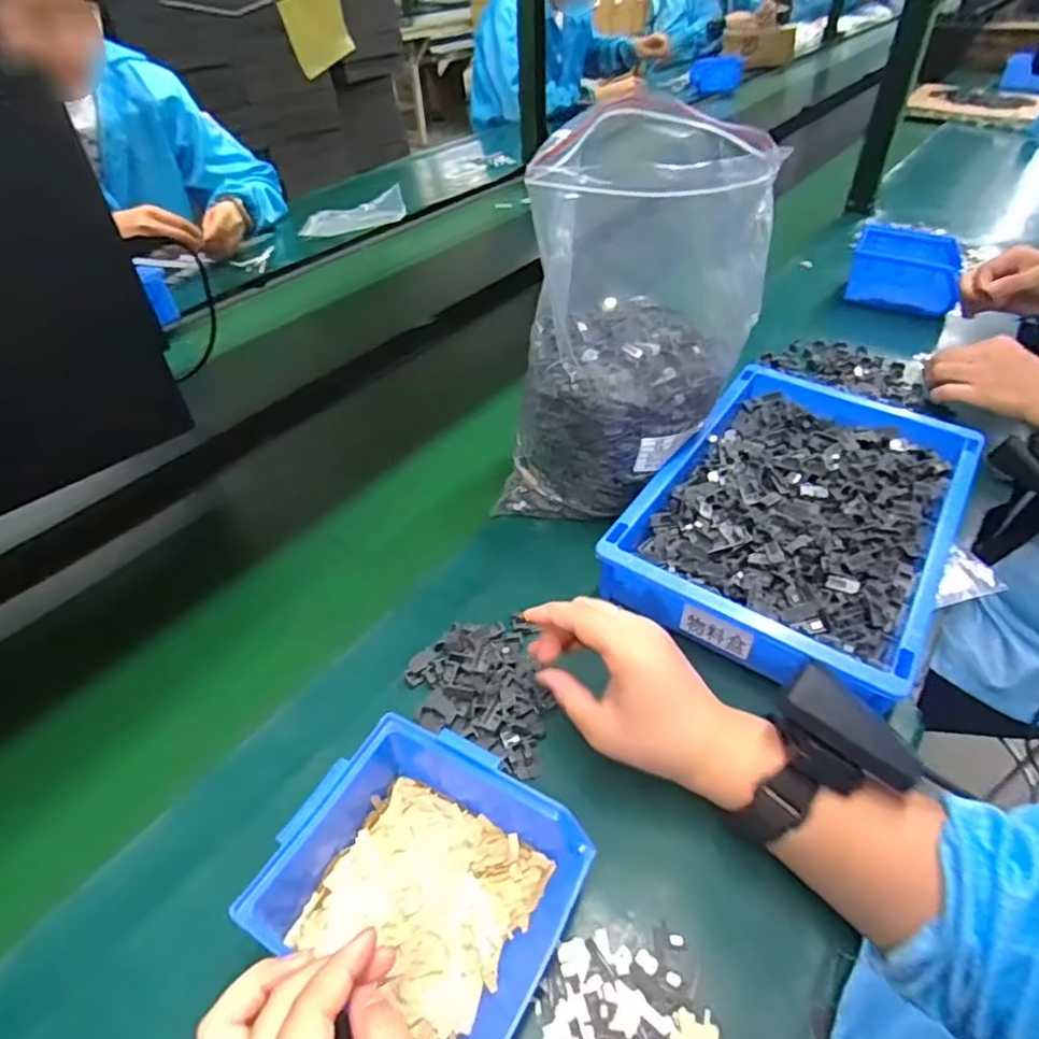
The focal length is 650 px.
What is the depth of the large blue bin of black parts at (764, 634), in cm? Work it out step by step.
Opposite edges: (597, 543), (929, 644)
Physical size ≈ 28.7 cm
Size in the image = √((929 − 597)² + (644 − 543)²) = 347 px
Distance from the camera = focal length × physical size / size in the image = 650 × 28.7 / 347 = 53.8 cm
